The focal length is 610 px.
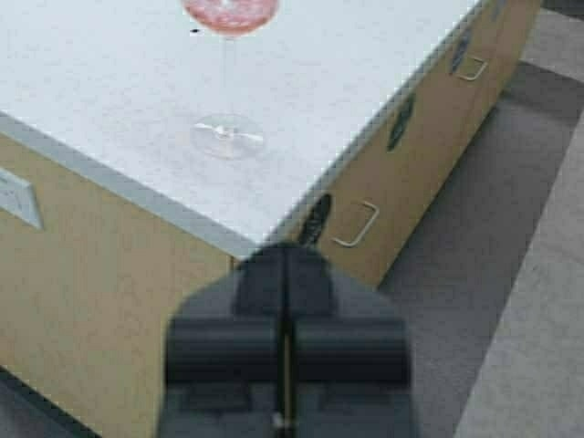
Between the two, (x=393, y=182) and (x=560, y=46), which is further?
(x=560, y=46)

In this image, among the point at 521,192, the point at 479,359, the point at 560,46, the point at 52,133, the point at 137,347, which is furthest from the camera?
the point at 560,46

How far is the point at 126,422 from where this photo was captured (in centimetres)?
103.3

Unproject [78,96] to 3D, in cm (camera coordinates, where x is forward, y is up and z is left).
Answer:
(61.4, 14.4, 21.9)

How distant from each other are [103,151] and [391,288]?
1112 mm

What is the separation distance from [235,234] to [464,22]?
21.40 inches

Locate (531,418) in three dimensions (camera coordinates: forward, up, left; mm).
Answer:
(1336, -399, -524)

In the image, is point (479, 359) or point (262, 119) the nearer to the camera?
point (262, 119)

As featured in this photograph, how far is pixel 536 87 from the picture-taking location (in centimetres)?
234.0

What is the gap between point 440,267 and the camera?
162.8 centimetres

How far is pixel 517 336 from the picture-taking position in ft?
4.887

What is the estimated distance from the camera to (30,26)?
704 millimetres

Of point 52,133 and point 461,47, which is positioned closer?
point 52,133

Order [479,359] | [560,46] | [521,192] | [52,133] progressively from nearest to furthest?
[52,133] < [479,359] < [521,192] < [560,46]

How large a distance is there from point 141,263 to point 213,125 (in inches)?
7.14

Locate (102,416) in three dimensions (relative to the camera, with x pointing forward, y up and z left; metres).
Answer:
(1.075, -0.318, 0.339)

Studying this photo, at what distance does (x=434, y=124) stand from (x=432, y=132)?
0.077 feet

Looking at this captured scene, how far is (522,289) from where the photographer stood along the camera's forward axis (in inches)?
62.96

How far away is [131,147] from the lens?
564 millimetres

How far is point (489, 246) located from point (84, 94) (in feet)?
4.384

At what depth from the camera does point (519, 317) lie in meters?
1.534

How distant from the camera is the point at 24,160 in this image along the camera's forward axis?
2.183 ft

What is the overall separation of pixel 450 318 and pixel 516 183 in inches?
24.67
